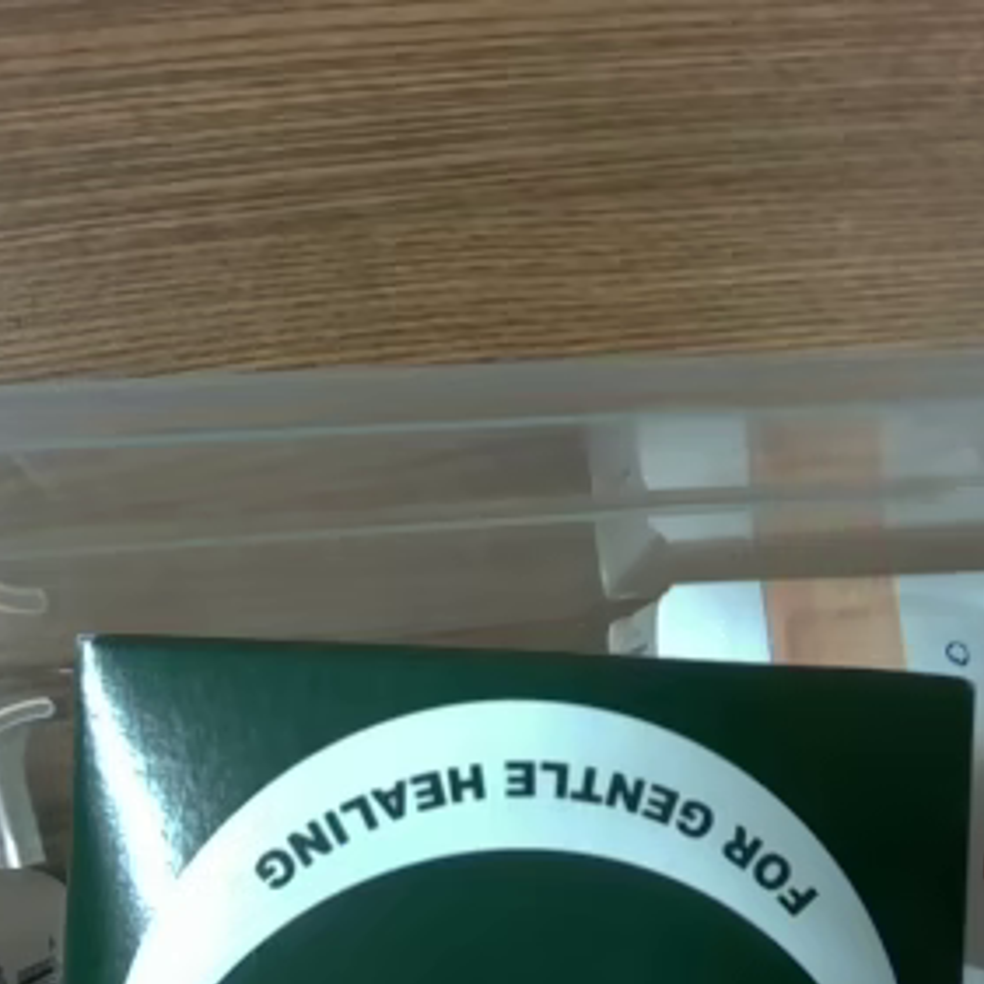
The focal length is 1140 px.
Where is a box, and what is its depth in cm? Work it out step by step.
Location: (513, 940)
Opposite edges: (67, 944), (956, 976)
Size in the image = √((956 − 67)² + (976 − 944)²) = 890 px
Physical size ≈ 6.1 cm
Distance = focal length × physical size ÷ size in the image = 1140 × 6.1 ÷ 890 = 7.8 cm
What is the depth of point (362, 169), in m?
0.20
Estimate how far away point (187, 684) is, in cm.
7.7
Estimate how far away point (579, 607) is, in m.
0.19
